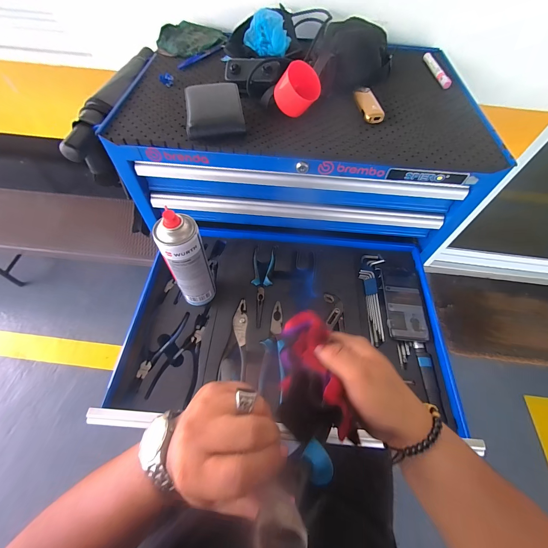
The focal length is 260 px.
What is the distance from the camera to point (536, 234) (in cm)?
191.3

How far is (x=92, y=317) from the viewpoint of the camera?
1.302 metres

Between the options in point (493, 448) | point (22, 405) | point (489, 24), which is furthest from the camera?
point (493, 448)

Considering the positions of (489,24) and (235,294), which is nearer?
(235,294)

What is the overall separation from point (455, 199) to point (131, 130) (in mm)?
581

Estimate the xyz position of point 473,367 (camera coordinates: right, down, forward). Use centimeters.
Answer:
(109.0, 50.9, 143.3)

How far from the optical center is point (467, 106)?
51.1 cm

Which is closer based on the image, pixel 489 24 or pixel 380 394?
pixel 380 394

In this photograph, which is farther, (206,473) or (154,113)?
(154,113)

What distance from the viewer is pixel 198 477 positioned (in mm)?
178

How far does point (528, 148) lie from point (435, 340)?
2.644 ft

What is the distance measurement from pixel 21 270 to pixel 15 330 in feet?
0.974

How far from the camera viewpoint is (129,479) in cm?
24.5

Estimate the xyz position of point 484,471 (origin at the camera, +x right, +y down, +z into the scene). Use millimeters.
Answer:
(184, 173, 230)

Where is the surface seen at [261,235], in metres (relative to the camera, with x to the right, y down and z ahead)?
(-0.034, -0.102, 0.703)

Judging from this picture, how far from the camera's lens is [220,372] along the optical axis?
47.6 centimetres

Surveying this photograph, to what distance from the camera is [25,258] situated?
132.6 cm

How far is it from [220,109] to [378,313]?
0.474m

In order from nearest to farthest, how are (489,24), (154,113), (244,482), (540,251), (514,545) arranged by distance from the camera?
1. (244,482)
2. (514,545)
3. (154,113)
4. (489,24)
5. (540,251)

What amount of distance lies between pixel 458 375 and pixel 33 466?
6.665 ft

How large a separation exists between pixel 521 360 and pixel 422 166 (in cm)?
126.5

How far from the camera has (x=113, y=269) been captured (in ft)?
4.238

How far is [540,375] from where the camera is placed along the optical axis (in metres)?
1.263
